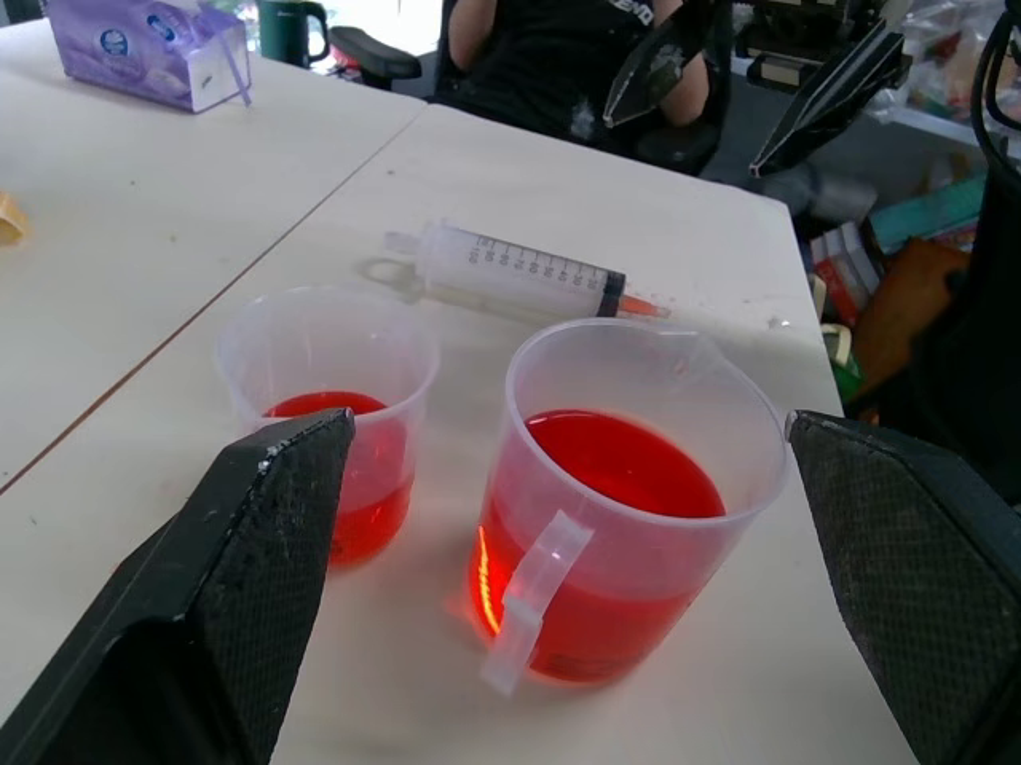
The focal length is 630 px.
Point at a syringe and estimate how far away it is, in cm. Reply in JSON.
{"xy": [520, 270], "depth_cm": 39.1}
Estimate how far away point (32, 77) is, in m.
0.52
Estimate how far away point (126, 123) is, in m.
0.50
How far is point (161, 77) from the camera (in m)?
0.51
